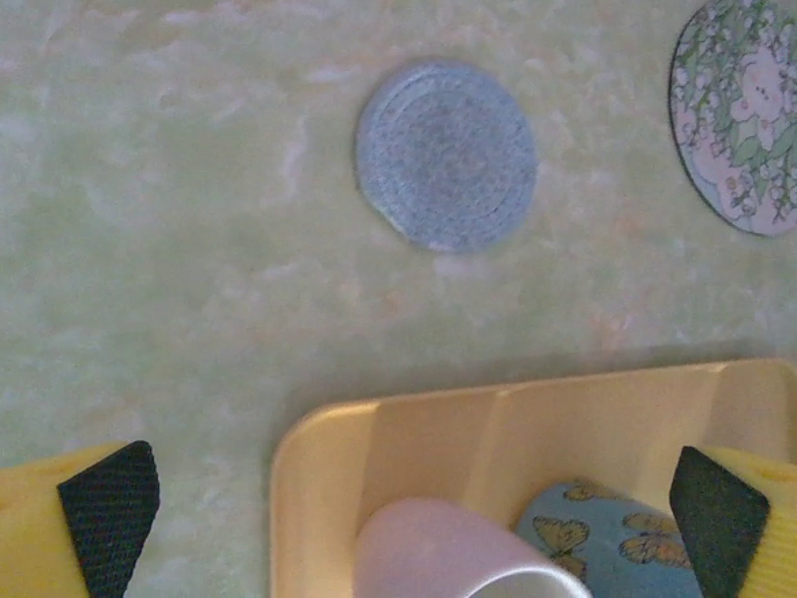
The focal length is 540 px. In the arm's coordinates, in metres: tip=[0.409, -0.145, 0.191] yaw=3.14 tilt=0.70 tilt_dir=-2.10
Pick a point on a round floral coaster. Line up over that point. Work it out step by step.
Round floral coaster: at (752, 106)
Going straight down, the gripper lands at: (271, 357)
Offset right in the image ≈ 0.344 m
Offset up in the image ≈ 0.177 m
Image right, in the arm's axes = (cos(yaw), sin(yaw)) = (cos(3.14), sin(3.14)) = (-1.000, 0.002)
Image up, in the arm's axes = (-sin(yaw), cos(yaw)) = (-0.002, -1.000)
Move = offset right × image right + offset up × image up = 0.344 × (-1.000, 0.002) + 0.177 × (-0.002, -1.000) = (-0.344, -0.176) m
Goal = tip + move = (0.409, -0.145) + (-0.344, -0.176) = (0.065, -0.321) m
Length of the move = √((-0.344)² + (-0.176)²) = 0.386 m
Already lined up (within 0.02 m)? 0.386 ≥ 0.02, so no
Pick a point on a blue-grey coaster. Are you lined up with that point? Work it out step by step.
Blue-grey coaster: at (447, 155)
Going straight down, the gripper lands at: (271, 357)
Offset right in the image ≈ 0.090 m
Offset up in the image ≈ 0.107 m
Image right, in the arm's axes = (cos(yaw), sin(yaw)) = (cos(3.14), sin(3.14)) = (-1.000, 0.002)
Image up, in the arm's axes = (-sin(yaw), cos(yaw)) = (-0.002, -1.000)
Move = offset right × image right + offset up × image up = 0.090 × (-1.000, 0.002) + 0.107 × (-0.002, -1.000) = (-0.090, -0.107) m
Goal = tip + move = (0.409, -0.145) + (-0.090, -0.107) = (0.319, -0.252) m
Length of the move = √((-0.090)² + (-0.107)²) = 0.140 m
Lined up (within 0.02 m)? 0.140 ≥ 0.02, so no
